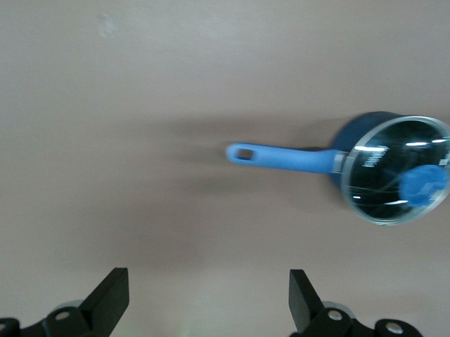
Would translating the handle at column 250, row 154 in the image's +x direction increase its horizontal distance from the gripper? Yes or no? Yes.
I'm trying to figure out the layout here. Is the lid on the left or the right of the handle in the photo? Right.
